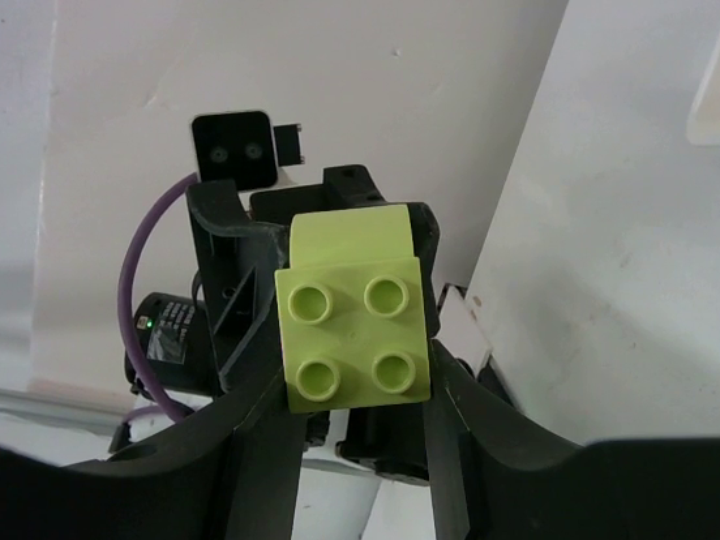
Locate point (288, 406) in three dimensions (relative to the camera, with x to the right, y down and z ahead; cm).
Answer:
(-1.6, 3.0, 11.4)

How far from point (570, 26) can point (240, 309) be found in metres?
0.514

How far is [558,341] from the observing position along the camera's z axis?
42.5 centimetres

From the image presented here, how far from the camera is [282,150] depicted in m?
0.300

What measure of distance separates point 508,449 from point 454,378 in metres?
0.038

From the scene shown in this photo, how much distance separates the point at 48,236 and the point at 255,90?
12.88 inches

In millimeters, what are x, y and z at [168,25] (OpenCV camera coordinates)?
(-220, -283, 609)

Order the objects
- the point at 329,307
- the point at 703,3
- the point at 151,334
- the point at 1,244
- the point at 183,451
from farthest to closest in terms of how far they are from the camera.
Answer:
the point at 1,244 → the point at 703,3 → the point at 151,334 → the point at 329,307 → the point at 183,451

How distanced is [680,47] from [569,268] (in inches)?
7.15

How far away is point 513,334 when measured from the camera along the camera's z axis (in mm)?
513

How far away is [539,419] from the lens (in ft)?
1.402

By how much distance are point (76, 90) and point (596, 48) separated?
22.67 inches

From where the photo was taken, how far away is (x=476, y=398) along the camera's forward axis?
0.096 meters

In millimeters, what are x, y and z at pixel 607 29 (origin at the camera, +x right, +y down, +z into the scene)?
(226, -220, 462)

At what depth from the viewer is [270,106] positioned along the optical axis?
2.126ft

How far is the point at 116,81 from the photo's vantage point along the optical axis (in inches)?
24.57

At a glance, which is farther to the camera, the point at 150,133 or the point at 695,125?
the point at 150,133

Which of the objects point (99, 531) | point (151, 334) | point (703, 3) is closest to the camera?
point (99, 531)

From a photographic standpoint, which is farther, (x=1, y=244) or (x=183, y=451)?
(x=1, y=244)

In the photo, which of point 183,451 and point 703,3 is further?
point 703,3

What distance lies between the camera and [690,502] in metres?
0.030

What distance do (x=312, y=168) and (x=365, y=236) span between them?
1.855 ft

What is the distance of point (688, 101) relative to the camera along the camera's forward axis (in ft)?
1.098
